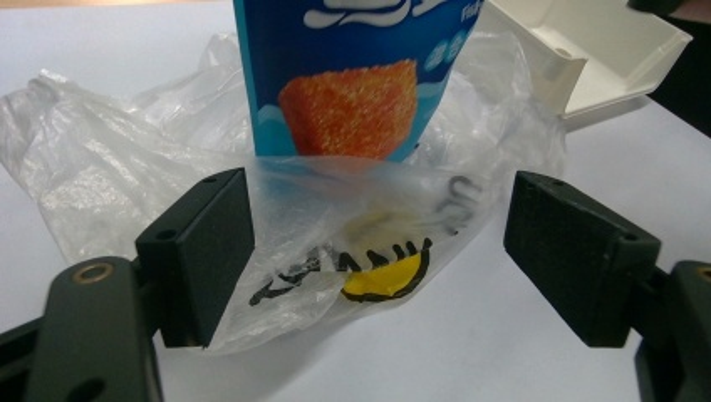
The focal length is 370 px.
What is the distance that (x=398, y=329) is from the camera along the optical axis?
210 mm

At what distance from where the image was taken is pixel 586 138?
15.65 inches

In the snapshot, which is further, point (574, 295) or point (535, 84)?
point (535, 84)

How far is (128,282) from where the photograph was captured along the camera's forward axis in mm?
65

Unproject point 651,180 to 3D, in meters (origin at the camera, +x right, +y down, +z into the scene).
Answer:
(0.310, -0.022, 0.377)

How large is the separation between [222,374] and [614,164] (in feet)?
1.351

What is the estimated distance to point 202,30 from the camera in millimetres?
346

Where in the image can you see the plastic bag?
[336,252]

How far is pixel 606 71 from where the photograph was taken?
0.524 meters

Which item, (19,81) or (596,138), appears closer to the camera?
(19,81)

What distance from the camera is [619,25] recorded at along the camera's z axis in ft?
1.657

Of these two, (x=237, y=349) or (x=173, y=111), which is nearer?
(x=237, y=349)

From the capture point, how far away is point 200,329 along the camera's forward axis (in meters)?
0.077

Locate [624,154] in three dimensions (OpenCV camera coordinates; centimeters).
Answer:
(29.5, -5.1, 39.6)

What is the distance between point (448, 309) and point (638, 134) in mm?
374

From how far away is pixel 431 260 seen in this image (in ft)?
0.807

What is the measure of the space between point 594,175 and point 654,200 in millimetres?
64

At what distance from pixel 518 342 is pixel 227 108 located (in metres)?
0.256
